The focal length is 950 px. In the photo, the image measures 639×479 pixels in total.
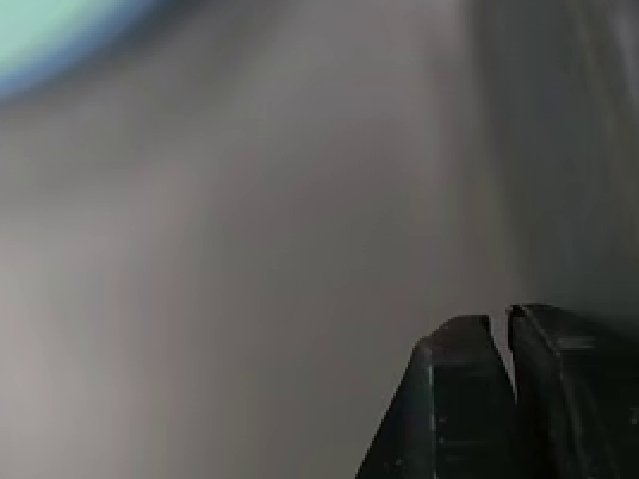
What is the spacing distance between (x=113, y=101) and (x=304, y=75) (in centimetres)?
4.1

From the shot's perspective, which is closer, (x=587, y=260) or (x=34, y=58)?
(x=587, y=260)

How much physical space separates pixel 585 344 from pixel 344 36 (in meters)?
0.09

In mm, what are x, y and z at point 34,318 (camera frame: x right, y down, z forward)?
(-55, 15, 190)

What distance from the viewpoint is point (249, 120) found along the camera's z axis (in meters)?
0.16

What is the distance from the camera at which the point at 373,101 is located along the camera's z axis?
15.1 cm

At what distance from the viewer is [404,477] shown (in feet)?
0.23

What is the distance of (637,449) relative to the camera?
6.7cm

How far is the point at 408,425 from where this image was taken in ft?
0.25

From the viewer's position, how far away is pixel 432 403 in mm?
75

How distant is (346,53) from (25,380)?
9.4 centimetres

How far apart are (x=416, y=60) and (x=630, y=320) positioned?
7.2cm

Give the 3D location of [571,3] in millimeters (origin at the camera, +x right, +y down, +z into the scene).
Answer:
(26, -24, 94)

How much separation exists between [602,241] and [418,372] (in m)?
0.03

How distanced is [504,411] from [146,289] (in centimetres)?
11.3

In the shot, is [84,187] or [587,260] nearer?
[587,260]

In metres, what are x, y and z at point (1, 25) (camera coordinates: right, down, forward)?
(-0.061, -0.041, 0.187)

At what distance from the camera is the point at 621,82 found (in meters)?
0.09

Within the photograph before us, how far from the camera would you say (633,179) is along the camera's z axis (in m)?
0.08

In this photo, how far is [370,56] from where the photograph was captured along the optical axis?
0.15 meters
